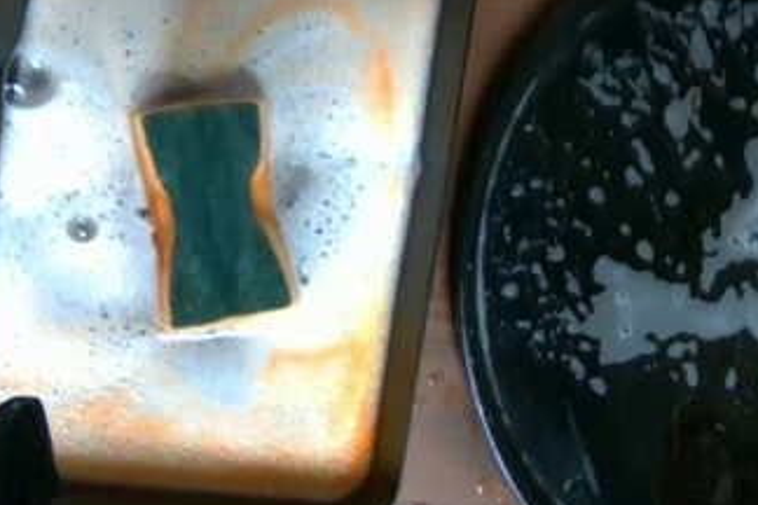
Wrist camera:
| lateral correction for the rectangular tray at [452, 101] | Right |
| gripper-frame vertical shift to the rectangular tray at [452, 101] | Down 2.1 inches |
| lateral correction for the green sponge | Left |
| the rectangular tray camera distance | 13.7 inches |
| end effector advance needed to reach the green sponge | 7.7 inches |
